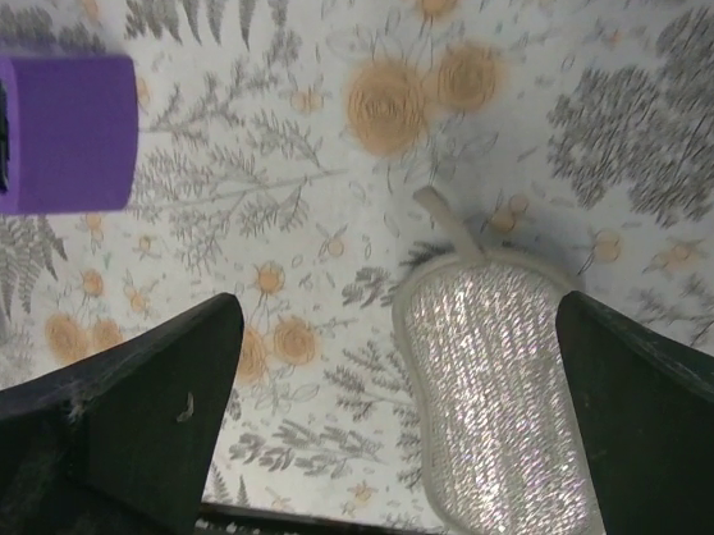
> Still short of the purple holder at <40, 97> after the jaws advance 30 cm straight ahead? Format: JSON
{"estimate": false}
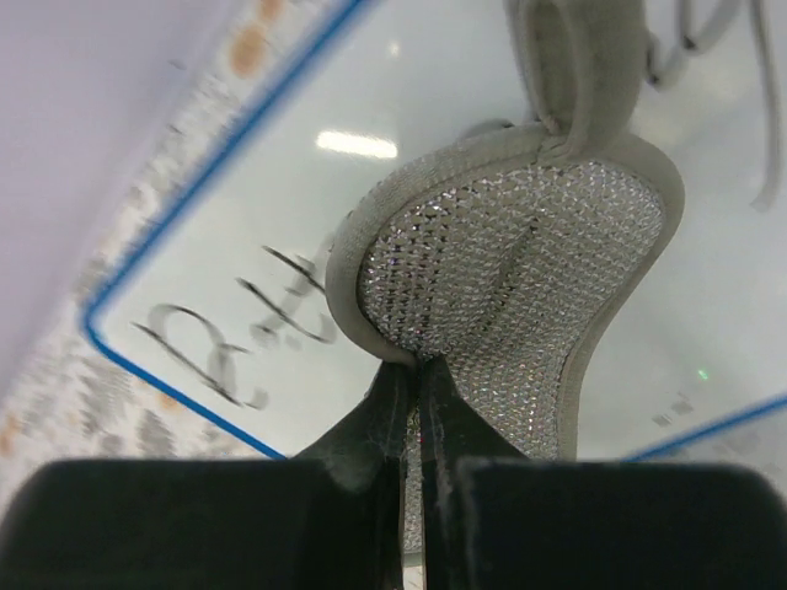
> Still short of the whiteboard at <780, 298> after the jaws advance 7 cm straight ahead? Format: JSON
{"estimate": false}
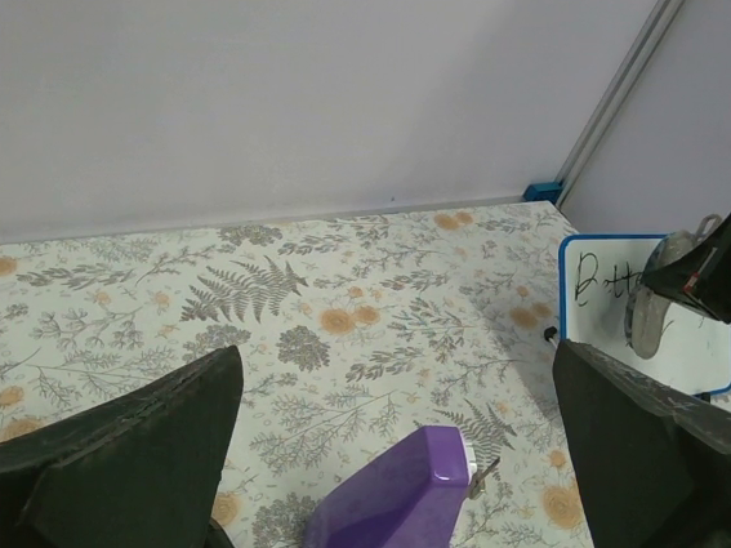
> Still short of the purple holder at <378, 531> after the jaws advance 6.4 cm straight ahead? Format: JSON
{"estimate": false}
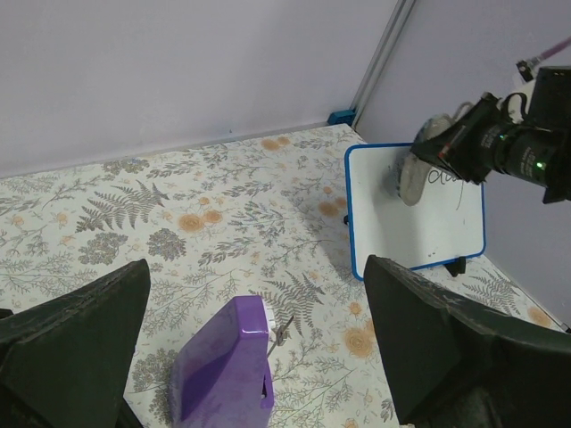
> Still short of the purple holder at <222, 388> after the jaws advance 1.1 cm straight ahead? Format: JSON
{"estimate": true}
